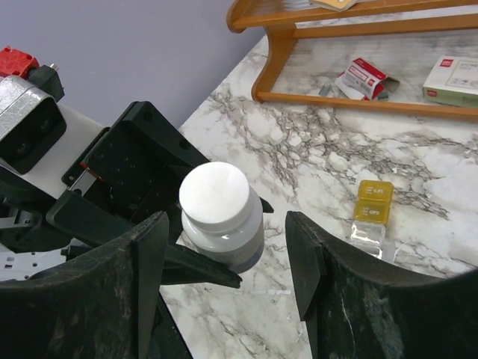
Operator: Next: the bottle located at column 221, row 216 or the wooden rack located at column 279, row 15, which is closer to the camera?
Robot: bottle
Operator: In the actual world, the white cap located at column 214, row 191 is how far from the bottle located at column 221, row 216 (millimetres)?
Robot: 15
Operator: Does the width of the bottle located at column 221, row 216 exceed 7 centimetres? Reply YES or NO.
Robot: NO
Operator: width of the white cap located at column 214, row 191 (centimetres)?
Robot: 3.7
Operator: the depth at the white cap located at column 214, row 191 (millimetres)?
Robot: 158
